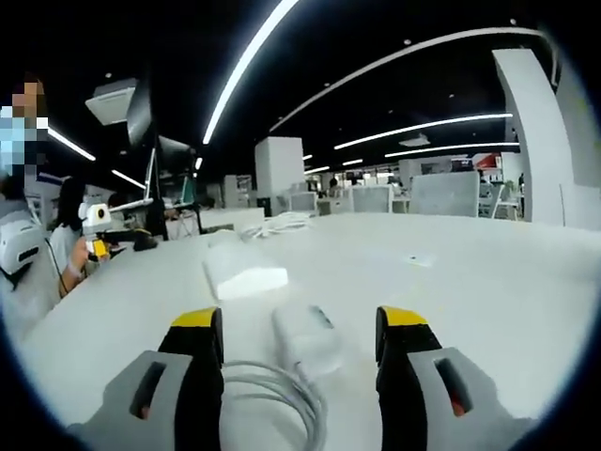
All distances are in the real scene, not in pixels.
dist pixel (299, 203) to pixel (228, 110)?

2.429 m

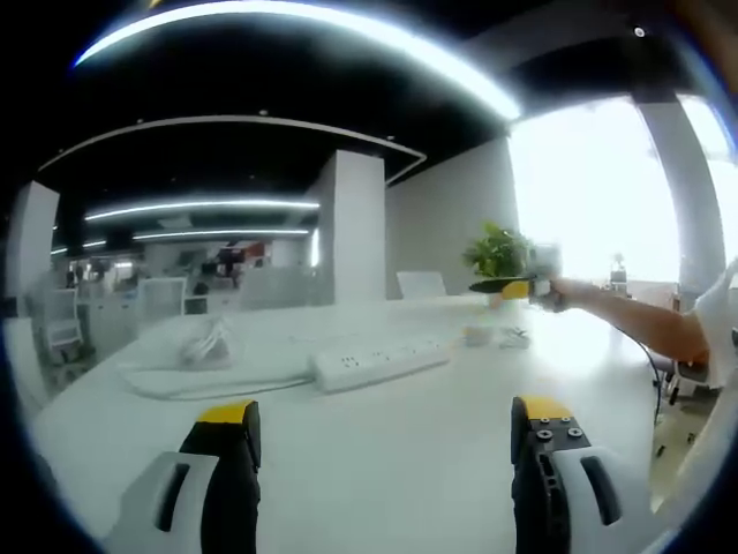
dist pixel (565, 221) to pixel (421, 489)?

1.954 m

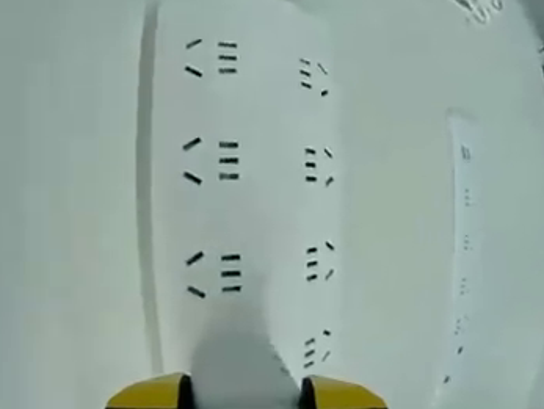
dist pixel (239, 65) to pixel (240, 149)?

0.037 m

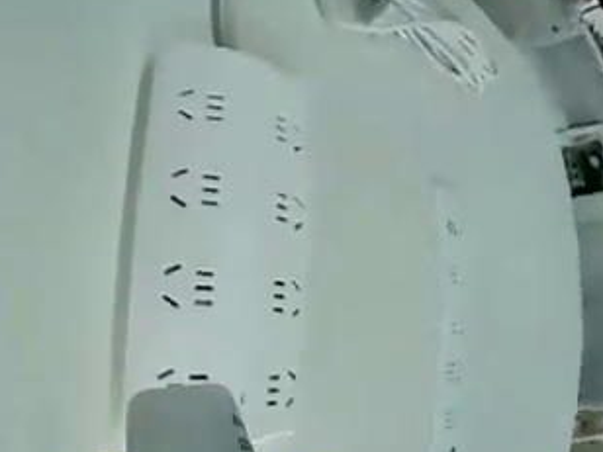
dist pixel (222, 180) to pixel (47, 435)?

0.141 m

